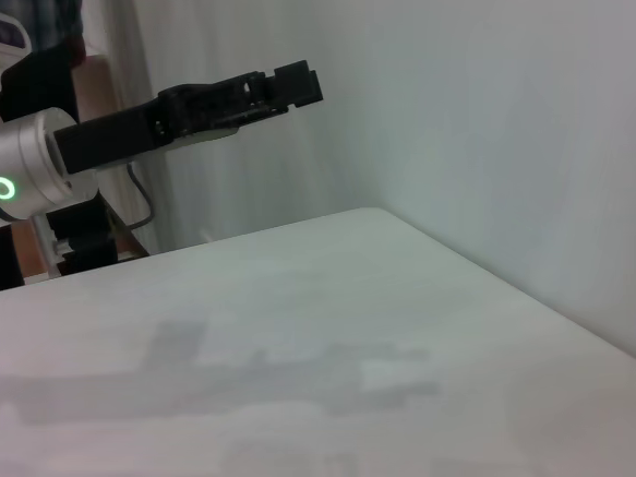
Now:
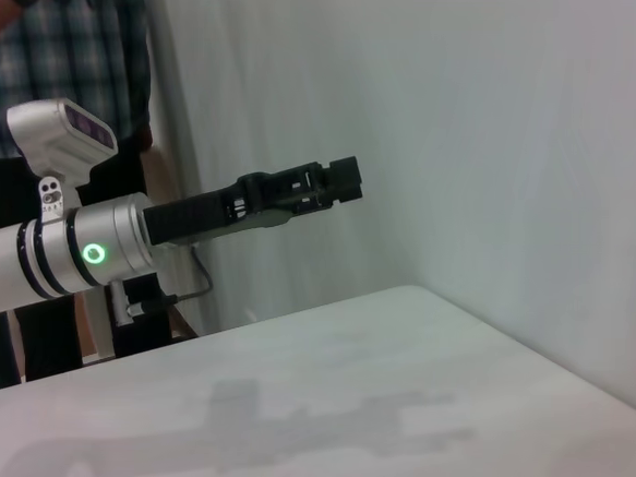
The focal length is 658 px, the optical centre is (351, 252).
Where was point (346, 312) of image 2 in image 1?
[302, 229]
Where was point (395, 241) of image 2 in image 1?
[354, 157]
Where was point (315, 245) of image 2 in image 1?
[272, 161]
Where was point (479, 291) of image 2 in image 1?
[438, 209]
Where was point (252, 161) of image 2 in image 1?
[205, 70]
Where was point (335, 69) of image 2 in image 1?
out of view
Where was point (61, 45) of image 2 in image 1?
out of view
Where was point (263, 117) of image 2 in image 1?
[216, 22]
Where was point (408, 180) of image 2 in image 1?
[369, 92]
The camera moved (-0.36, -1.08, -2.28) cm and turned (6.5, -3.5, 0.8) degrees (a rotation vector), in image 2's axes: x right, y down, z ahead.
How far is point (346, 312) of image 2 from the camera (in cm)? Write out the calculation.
Match in image 1: (302, 229)
Lens distortion: small
Without the rotation = (302, 229) rotated by (-6.5, 3.5, -0.8) degrees = (342, 304)
Shift in y = 304 − 312 = -8 px, too small to triangulate
Depth by eye ≈ 81.0 cm
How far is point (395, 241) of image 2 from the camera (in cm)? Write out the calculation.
Match in image 1: (354, 157)
Lens distortion: small
Without the rotation = (354, 157) rotated by (-6.5, 3.5, -0.8) degrees = (393, 232)
Shift in y = 232 − 241 = -9 px, too small to triangulate
Depth by eye ≈ 86.6 cm
